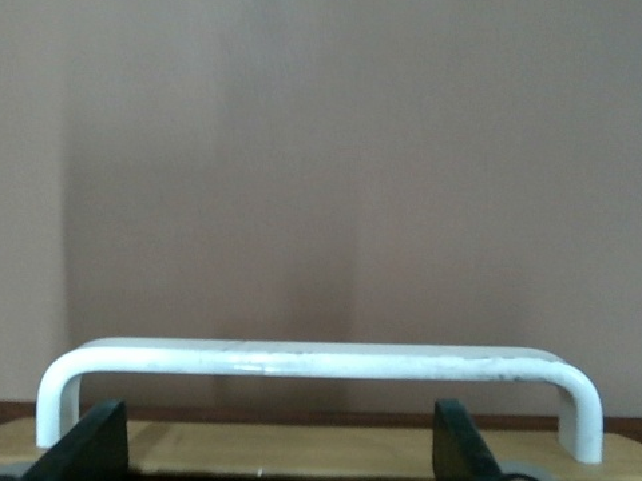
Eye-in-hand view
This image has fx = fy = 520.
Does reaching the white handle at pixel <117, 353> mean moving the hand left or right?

left

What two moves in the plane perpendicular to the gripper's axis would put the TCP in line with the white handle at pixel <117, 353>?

left 5.4 cm, up 2.2 cm

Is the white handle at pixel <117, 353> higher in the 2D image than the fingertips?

yes

